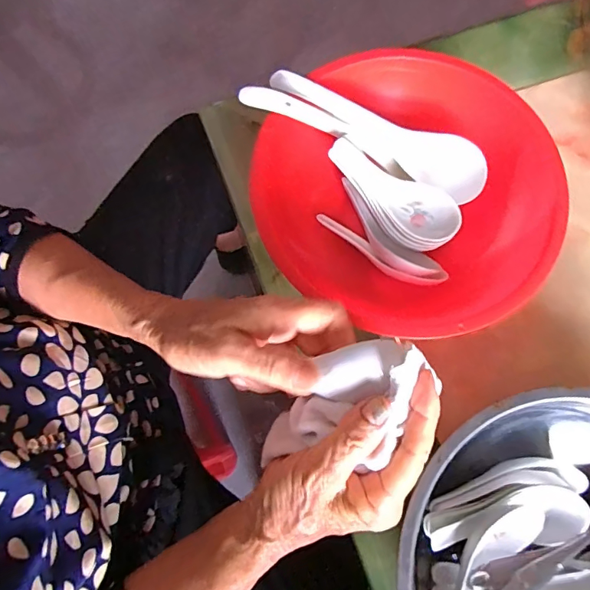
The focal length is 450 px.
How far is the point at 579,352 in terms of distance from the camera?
0.41 metres

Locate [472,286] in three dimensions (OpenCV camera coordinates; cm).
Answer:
(14.9, -0.7, 37.6)

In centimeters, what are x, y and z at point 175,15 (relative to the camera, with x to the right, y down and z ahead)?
(-33.8, -79.4, 127.4)

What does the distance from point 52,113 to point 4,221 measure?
1.62 meters

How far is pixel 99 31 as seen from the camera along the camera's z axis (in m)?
1.36

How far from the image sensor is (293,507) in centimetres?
25.1

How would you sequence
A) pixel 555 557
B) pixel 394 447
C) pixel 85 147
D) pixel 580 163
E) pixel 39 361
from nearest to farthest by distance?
pixel 394 447 < pixel 39 361 < pixel 555 557 < pixel 580 163 < pixel 85 147

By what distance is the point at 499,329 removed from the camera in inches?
16.60

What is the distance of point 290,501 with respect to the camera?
0.25 meters

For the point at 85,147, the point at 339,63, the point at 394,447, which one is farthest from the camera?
the point at 85,147

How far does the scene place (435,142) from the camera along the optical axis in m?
0.40

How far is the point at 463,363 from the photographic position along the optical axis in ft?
1.36

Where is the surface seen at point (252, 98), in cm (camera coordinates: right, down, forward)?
(-3.5, -16.0, 36.6)

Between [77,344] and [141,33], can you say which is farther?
[141,33]

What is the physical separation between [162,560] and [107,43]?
4.956ft

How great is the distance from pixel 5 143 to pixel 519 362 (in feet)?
6.34

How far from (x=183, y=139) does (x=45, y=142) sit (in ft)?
4.89

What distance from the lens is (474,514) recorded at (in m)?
0.34

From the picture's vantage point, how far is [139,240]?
1.720ft

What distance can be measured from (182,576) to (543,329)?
0.36m

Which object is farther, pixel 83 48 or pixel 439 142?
pixel 83 48

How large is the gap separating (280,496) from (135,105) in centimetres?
157.6
